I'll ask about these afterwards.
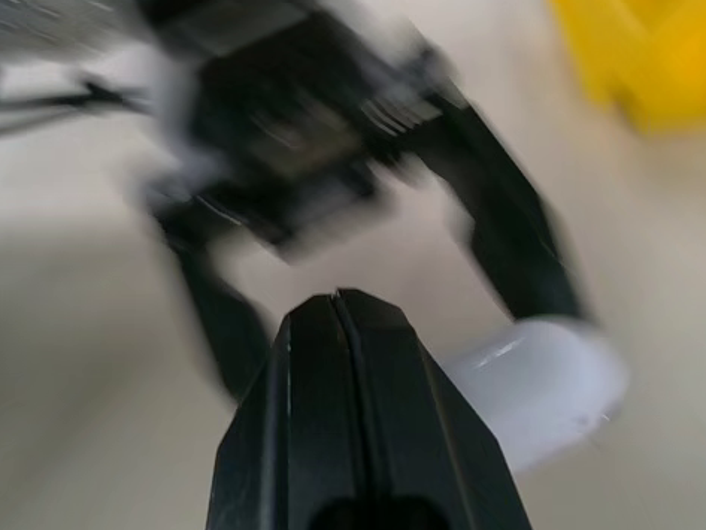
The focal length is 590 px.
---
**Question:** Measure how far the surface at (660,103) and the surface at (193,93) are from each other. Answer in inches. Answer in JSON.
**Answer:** {"estimate_in": 7.7}

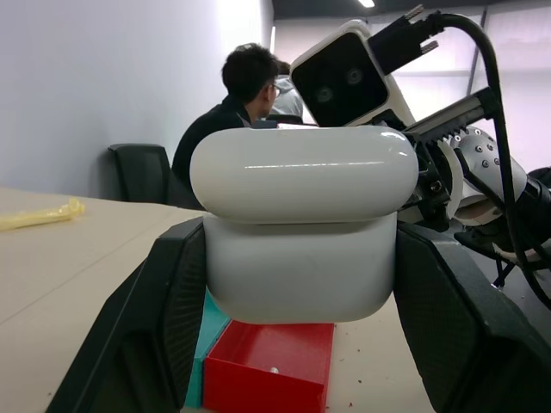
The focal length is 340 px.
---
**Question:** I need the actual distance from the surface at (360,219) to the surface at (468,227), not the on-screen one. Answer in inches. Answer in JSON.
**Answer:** {"estimate_in": 8.7}

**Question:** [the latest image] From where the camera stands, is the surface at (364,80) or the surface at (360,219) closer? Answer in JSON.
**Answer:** {"estimate": "surface at (360,219)"}

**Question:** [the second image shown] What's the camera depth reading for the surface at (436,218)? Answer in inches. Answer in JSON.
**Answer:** {"estimate_in": 6.3}

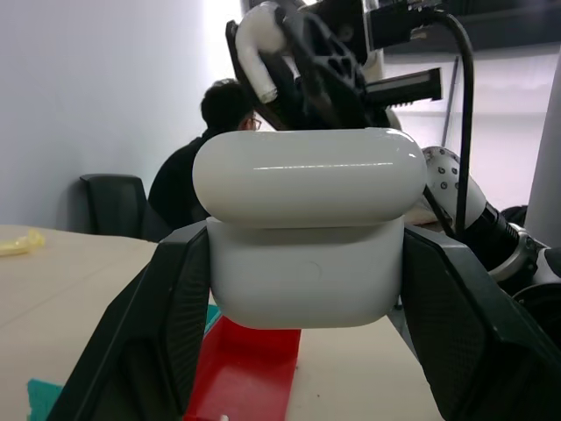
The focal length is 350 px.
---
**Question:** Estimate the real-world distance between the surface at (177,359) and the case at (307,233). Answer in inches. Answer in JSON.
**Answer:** {"estimate_in": 1.6}

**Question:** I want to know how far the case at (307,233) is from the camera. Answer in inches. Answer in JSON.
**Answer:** {"estimate_in": 3.4}

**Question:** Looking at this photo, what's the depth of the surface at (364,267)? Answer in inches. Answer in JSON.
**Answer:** {"estimate_in": 3.3}

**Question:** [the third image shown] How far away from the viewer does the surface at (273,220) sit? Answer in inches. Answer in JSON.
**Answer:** {"estimate_in": 3.1}

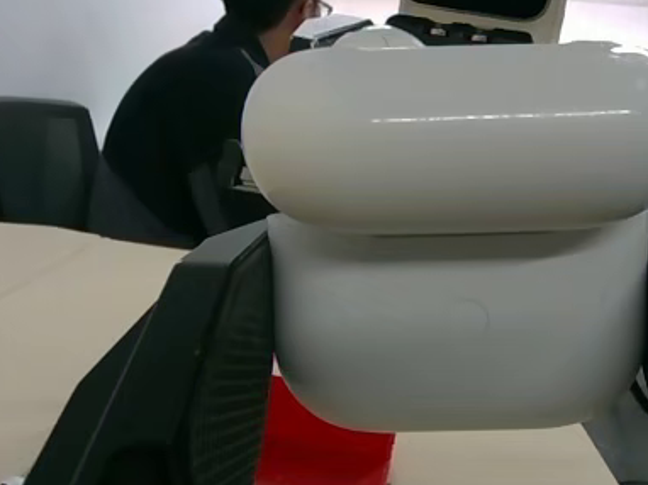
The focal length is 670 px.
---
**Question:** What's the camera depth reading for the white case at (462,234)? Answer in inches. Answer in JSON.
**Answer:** {"estimate_in": 3.3}

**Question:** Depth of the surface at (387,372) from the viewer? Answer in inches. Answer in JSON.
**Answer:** {"estimate_in": 3.4}

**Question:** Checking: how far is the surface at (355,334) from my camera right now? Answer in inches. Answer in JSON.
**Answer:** {"estimate_in": 3.4}

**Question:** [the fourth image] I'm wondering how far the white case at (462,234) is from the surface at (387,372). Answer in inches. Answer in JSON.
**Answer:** {"estimate_in": 0.8}

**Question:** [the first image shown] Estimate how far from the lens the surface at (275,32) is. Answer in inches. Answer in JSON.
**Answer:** {"estimate_in": 5.0}

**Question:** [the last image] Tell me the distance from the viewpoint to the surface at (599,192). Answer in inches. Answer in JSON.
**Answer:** {"estimate_in": 2.9}

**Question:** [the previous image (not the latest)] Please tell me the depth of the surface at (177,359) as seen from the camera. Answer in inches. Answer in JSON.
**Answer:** {"estimate_in": 2.6}

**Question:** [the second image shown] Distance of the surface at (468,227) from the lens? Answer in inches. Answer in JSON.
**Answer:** {"estimate_in": 10.3}

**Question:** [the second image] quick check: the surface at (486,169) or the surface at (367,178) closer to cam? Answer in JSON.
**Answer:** {"estimate": "surface at (367,178)"}

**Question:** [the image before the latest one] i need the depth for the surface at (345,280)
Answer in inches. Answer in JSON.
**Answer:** {"estimate_in": 3.3}

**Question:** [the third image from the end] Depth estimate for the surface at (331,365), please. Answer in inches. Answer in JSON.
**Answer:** {"estimate_in": 12.0}

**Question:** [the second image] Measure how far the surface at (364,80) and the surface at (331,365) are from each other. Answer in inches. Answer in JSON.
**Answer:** {"estimate_in": 9.7}

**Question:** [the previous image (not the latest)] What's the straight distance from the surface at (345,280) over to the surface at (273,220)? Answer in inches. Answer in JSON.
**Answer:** {"estimate_in": 0.9}

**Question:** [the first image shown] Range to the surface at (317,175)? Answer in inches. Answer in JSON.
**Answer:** {"estimate_in": 5.6}

